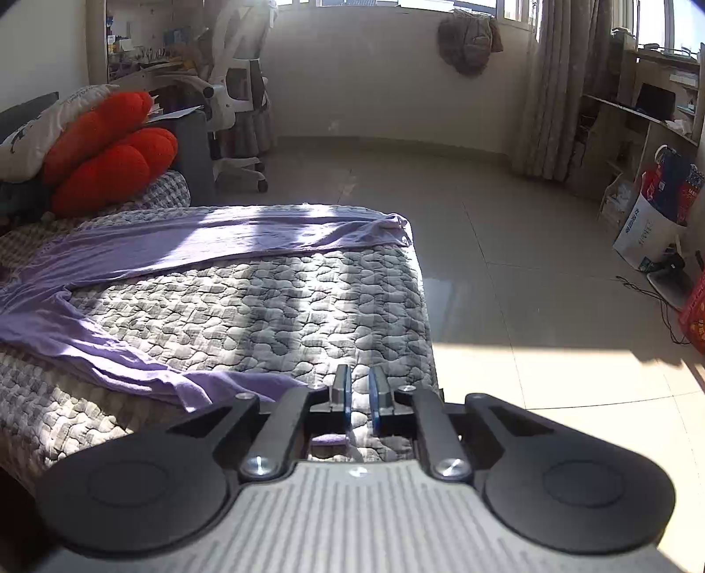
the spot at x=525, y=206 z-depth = 152 cm
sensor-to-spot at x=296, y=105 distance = 200 cm
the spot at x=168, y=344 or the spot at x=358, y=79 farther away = The spot at x=358, y=79
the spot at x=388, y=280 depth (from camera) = 36 cm
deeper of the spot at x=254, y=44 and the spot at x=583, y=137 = The spot at x=583, y=137
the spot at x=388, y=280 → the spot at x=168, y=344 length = 24 cm
